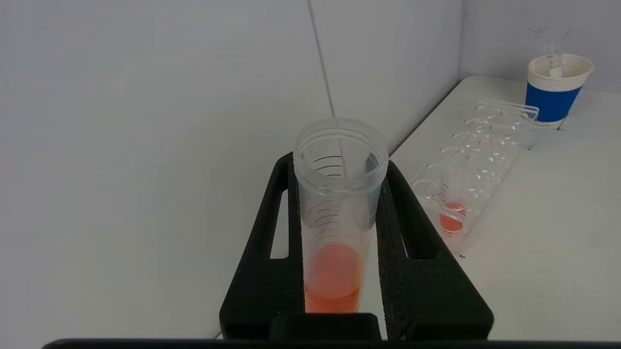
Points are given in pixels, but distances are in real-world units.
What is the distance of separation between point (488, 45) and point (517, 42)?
0.164 feet

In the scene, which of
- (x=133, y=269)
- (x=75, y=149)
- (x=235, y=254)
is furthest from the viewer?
(x=235, y=254)

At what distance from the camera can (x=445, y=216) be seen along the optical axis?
1.217 ft

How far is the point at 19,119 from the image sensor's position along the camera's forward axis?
0.198 meters

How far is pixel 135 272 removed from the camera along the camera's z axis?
296mm

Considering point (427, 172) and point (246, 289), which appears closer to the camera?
point (246, 289)

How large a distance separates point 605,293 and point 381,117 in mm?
344

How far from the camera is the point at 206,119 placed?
0.291m

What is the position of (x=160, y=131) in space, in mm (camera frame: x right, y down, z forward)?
(-124, -34, 264)

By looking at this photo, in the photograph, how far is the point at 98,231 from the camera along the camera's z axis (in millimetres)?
257

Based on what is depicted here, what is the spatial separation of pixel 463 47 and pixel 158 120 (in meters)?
0.657

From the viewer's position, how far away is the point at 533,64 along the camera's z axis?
508 millimetres

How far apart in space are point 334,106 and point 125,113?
252 mm

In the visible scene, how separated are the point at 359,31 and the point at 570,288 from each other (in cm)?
38.6

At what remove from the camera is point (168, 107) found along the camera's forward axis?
26.2 centimetres

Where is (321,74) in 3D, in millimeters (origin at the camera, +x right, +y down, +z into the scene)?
(17, -118, 377)

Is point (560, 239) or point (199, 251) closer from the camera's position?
point (199, 251)

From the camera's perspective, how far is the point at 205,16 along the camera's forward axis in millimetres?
257

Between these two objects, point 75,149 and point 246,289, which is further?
point 75,149

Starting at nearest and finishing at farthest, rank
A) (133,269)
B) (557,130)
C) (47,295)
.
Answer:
(47,295), (133,269), (557,130)

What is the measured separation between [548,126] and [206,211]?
22.02 inches

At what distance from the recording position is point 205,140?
0.298 meters

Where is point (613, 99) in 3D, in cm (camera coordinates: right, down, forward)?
(53.3, -12.6, 54.1)
